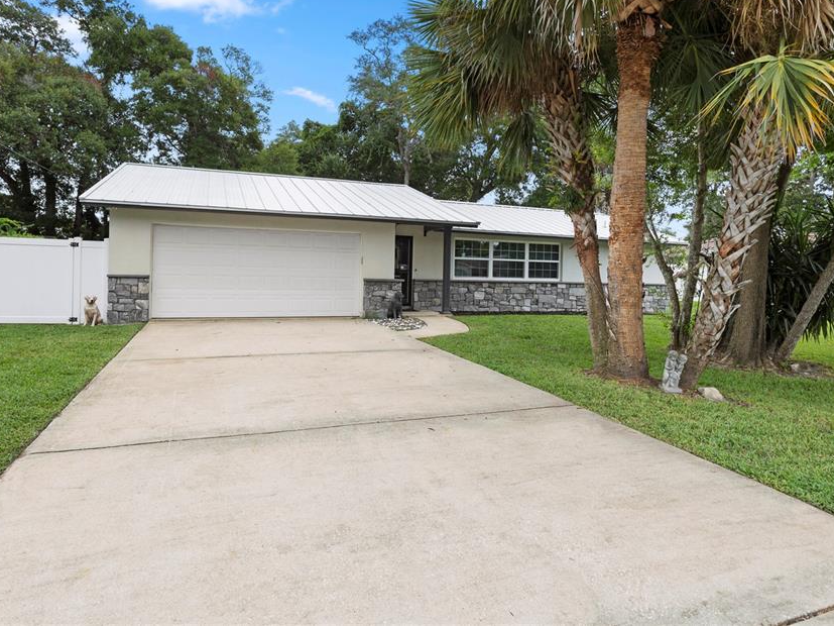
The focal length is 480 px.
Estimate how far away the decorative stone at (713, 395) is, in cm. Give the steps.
Edge pixels: (698, 391), (723, 396)
Actual size ≈ 28.6 cm
Apparent size = √((723 − 698)² + (396 − 391)²) = 25 px
Depth = focal length × actual size / apparent size = 480 × 28.6 / 25 = 549.1 cm
